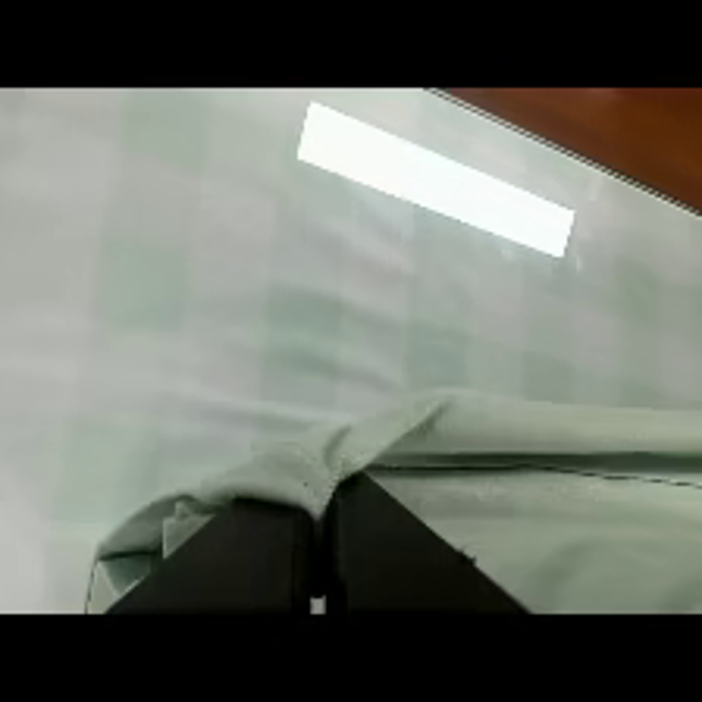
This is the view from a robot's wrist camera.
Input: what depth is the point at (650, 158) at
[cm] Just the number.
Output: 52.3
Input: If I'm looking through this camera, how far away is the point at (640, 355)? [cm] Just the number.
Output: 48.0
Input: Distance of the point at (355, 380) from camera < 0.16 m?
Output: No
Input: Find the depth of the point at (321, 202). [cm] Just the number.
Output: 38.0
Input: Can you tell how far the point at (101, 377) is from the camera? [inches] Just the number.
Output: 12.0
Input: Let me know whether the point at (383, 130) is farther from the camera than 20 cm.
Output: Yes
